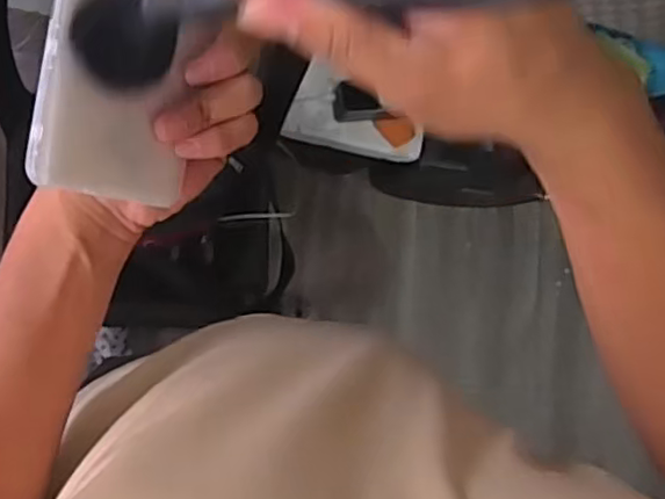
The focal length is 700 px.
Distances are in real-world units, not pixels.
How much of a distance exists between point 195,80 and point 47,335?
150 millimetres

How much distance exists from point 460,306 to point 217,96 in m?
1.225

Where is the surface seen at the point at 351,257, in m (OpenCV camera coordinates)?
(0.029, 0.014, 1.490)

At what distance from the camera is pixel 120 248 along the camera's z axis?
0.355 m

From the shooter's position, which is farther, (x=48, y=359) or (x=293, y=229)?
(x=293, y=229)

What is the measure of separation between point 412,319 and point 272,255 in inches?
21.49

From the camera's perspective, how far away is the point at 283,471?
0.252 meters

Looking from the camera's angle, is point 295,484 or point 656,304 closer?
point 295,484

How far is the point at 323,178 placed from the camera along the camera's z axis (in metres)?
1.443

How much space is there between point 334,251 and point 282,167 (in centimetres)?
28.3

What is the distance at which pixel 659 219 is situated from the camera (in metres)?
0.304

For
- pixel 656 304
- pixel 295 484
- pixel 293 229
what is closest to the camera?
pixel 295 484

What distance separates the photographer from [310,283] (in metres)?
1.478

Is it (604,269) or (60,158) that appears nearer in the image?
(60,158)

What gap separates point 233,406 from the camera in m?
0.310

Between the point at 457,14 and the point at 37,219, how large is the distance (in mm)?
220

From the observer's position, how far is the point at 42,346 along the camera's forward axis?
342 millimetres

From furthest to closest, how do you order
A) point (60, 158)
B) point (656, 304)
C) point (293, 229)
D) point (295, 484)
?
point (293, 229) > point (656, 304) > point (60, 158) > point (295, 484)

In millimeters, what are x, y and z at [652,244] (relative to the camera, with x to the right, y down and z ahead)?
(126, -3, 307)

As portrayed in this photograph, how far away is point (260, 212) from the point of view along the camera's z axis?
101.0cm

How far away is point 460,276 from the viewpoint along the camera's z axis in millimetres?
1501

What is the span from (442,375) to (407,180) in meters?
0.446

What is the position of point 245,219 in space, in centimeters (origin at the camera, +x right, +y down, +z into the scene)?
(-12.9, -4.3, 99.6)
